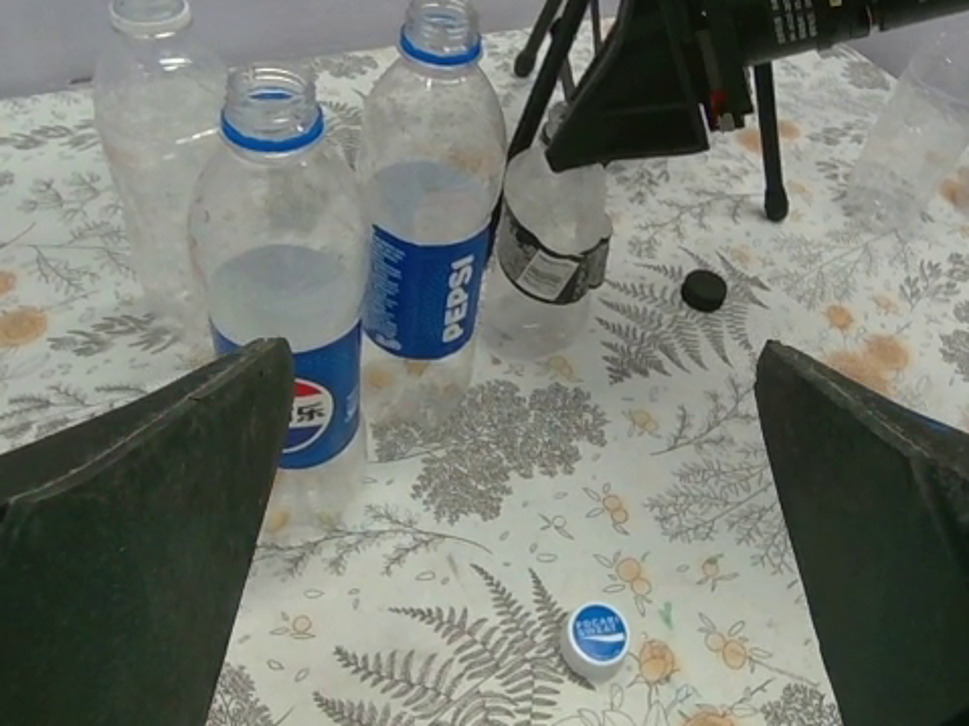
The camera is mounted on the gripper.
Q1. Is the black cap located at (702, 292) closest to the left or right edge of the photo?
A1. Right

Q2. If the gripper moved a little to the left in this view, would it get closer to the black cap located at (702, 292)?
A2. No

